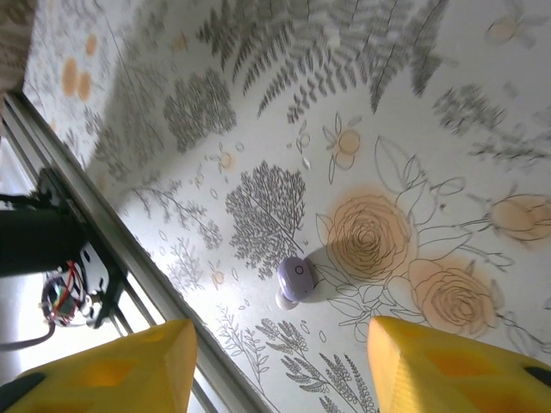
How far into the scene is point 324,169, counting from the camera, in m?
0.162
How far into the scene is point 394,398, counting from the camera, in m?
0.074
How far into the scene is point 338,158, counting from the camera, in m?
0.157
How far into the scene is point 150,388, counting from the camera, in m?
0.062
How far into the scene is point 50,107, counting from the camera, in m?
0.388
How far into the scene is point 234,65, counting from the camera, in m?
0.199
